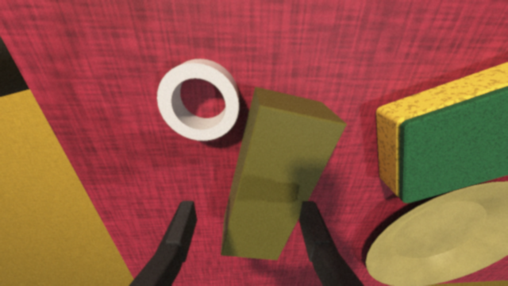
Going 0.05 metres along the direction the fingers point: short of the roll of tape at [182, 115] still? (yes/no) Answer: no
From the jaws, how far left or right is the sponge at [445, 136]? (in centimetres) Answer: 12.3 centimetres to the right, approximately.
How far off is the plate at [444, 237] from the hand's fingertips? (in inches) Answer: Around 10.2 inches to the plate at [444, 237].
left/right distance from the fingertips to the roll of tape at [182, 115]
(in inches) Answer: Something like 1.7 inches to the left.
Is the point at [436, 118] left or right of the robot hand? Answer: I'd say right.
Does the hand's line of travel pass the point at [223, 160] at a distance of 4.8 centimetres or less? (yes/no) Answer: yes
